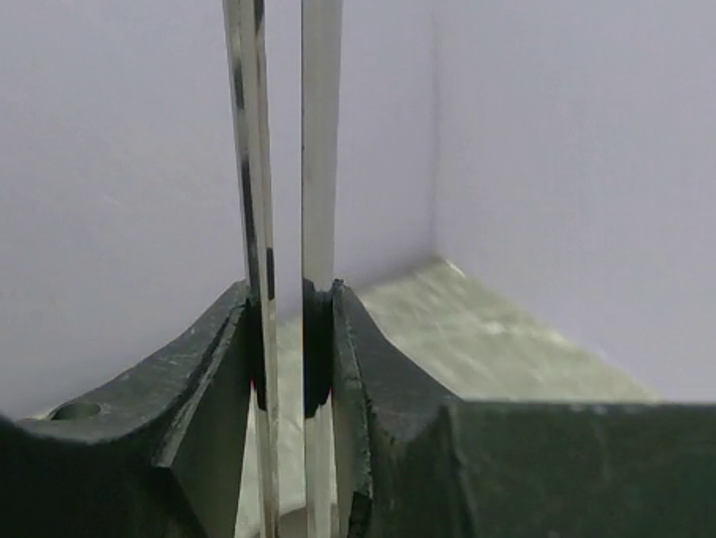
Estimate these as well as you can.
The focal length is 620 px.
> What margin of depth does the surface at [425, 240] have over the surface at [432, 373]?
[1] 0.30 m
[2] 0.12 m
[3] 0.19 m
[3] 0.19 m
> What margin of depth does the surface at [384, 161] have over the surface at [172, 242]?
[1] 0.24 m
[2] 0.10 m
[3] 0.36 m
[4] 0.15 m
[2] 0.10 m
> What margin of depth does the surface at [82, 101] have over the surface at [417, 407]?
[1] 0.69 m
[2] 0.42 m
[2] 0.42 m
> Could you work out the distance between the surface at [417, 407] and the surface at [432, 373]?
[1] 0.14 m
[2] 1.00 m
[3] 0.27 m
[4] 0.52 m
[4] 0.52 m
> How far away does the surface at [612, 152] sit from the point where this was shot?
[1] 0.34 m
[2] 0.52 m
[2] 0.52 m
